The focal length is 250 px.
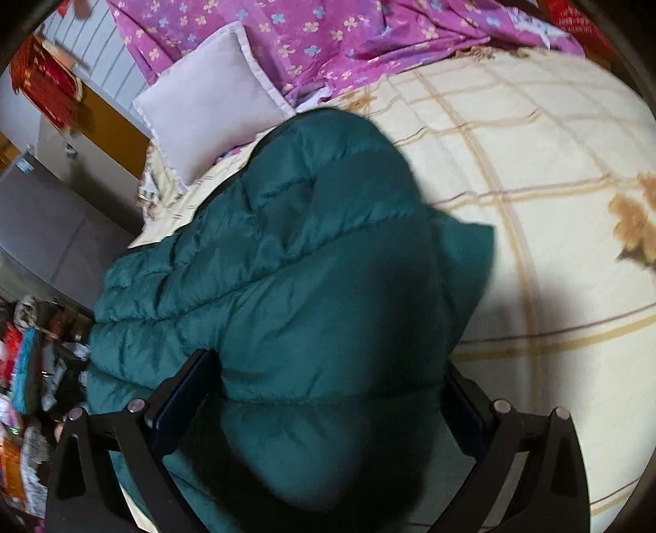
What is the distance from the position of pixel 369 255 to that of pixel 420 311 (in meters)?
0.02

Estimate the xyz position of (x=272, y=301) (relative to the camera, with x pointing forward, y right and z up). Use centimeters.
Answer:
(8.2, -1.5, -0.7)

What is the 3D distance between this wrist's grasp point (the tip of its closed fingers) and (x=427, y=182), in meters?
0.14

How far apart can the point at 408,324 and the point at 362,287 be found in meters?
0.02

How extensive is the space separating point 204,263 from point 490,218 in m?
0.17

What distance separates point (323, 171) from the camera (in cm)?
9.3

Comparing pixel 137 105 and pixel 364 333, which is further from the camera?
pixel 137 105

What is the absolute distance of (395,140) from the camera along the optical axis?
0.21 m

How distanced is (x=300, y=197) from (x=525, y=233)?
4.98 inches

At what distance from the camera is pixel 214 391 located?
95 mm

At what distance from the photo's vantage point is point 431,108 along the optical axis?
20.5 centimetres

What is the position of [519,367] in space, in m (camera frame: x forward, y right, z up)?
(0.081, 0.092, -0.040)

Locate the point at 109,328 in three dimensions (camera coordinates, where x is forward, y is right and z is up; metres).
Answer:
(0.147, -0.166, -0.039)

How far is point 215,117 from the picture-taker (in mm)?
505

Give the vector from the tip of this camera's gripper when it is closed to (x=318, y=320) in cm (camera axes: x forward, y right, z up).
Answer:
(-5.8, -0.1, 2.5)

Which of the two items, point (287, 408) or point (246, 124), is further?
point (246, 124)

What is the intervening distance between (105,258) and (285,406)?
1707 mm

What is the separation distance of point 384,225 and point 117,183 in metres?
1.84

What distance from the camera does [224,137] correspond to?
1.801ft

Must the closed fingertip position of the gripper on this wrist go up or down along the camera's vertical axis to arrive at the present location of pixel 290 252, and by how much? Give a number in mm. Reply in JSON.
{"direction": "up", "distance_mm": 46}

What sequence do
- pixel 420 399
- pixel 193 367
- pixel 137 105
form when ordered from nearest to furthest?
1. pixel 420 399
2. pixel 193 367
3. pixel 137 105

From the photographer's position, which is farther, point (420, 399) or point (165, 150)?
point (165, 150)

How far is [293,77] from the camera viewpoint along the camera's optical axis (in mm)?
543

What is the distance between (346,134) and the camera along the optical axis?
95 mm

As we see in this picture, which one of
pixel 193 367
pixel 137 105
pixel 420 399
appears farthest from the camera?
pixel 137 105

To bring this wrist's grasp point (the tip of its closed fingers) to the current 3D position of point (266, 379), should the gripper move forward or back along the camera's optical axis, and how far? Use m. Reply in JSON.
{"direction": "back", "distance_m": 0.051}

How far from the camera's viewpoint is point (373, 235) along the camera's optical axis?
73 mm
